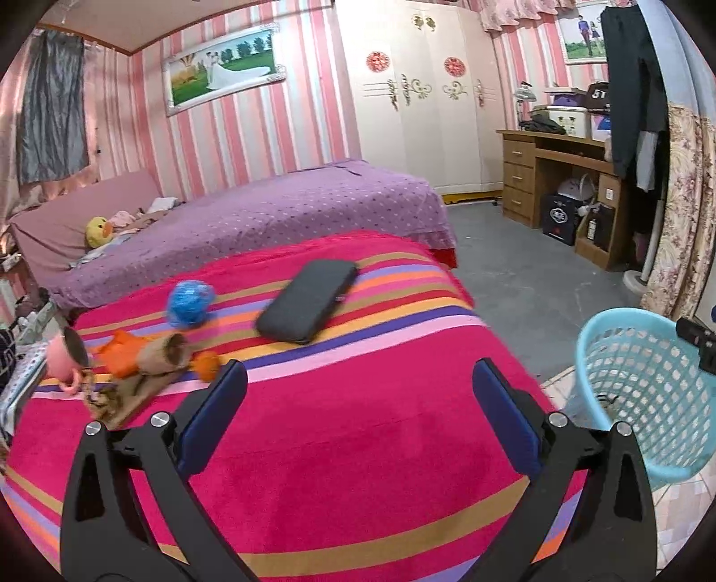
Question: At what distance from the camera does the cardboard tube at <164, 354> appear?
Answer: Approx. 22.4 cm.

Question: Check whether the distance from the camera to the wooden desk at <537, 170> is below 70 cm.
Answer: No.

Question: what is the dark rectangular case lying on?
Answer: the striped pink cloth

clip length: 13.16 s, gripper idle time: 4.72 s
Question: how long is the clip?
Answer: the clip is 13.16 s long.

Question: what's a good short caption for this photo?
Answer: gripper over a striped cloth in a bedroom

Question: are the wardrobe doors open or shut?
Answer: shut

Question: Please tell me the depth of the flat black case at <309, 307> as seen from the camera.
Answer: Approx. 31.0 cm.

